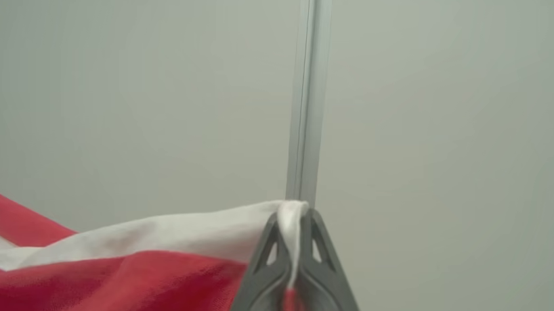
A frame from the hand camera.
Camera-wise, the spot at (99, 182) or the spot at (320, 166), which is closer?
The spot at (320, 166)
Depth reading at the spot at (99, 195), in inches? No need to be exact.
32 in
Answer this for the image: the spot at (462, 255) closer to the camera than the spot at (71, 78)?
Yep
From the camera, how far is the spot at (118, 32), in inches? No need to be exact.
32 in
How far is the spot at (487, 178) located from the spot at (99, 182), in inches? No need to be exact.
32 in
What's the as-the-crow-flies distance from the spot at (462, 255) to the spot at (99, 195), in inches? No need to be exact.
31 in
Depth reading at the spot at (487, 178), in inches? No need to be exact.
21 in
